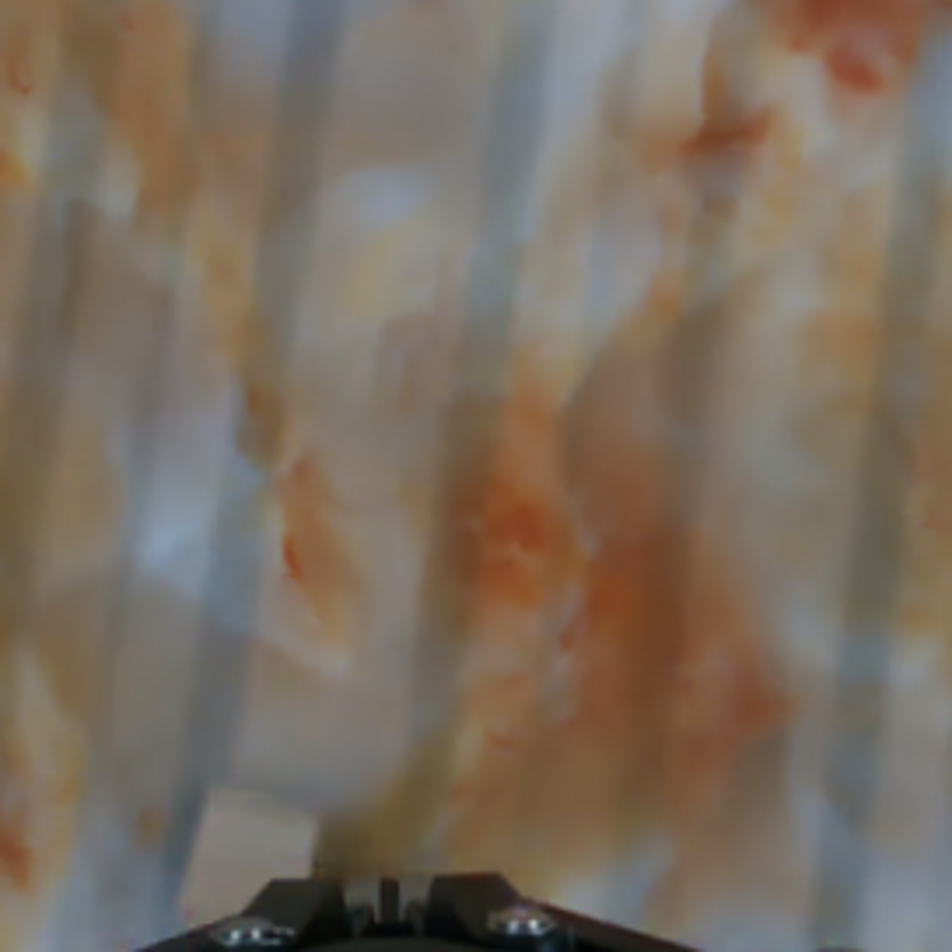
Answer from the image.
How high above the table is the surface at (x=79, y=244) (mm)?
0

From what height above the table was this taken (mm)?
290

